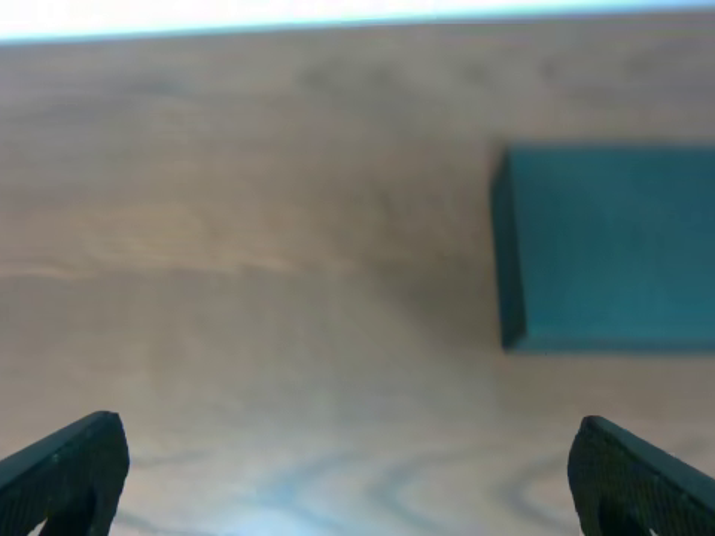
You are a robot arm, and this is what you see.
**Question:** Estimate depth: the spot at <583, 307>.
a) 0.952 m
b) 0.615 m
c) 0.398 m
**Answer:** c

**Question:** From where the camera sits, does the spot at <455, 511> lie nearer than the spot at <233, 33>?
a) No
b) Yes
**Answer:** b

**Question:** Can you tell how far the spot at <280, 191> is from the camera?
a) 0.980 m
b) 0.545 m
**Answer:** b

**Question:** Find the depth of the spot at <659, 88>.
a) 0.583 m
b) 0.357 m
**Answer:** a

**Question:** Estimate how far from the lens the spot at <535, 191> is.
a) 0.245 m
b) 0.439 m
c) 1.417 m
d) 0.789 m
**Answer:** b

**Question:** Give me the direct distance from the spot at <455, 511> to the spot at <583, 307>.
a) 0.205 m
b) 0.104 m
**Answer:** a

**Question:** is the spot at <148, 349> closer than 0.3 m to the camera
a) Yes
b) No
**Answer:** b

